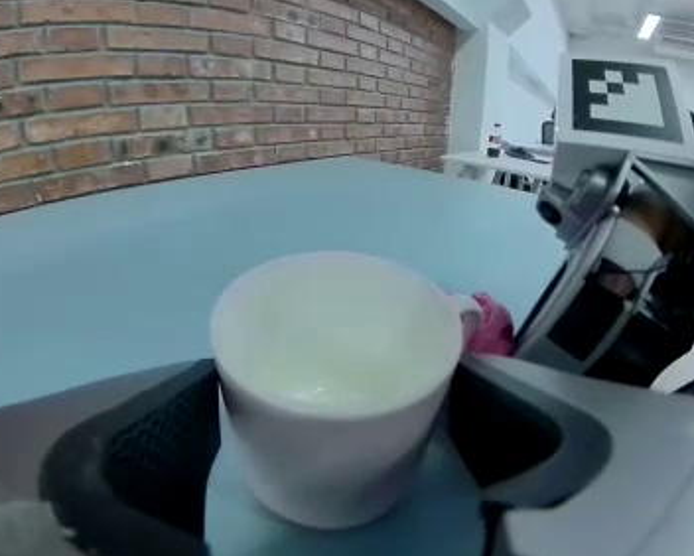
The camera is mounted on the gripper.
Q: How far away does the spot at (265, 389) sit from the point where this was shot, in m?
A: ~0.088 m
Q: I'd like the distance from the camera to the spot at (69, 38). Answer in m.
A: ~0.285 m
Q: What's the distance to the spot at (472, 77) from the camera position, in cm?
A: ~118.0 cm
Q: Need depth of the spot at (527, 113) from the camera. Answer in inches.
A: ~80.5 in
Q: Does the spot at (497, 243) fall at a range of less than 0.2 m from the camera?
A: no
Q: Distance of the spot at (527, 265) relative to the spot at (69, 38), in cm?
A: ~79.2 cm
